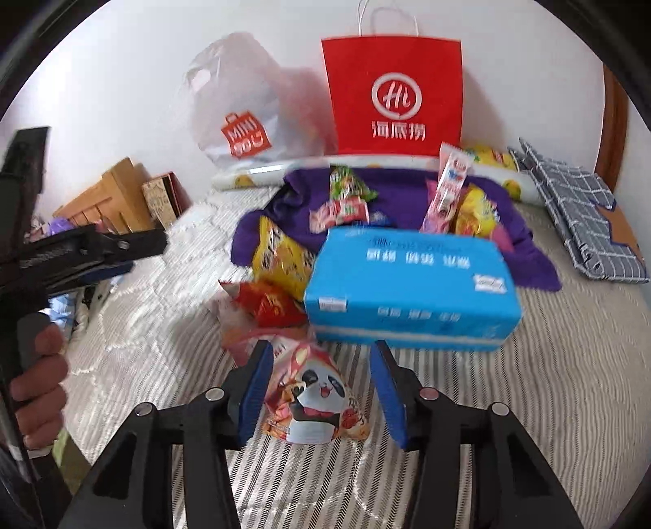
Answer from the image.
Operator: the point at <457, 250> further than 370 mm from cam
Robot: no
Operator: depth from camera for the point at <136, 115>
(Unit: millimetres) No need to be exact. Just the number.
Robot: 503
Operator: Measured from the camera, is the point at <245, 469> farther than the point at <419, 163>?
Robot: no
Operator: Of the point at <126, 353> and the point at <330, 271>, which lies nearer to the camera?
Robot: point at <330, 271>
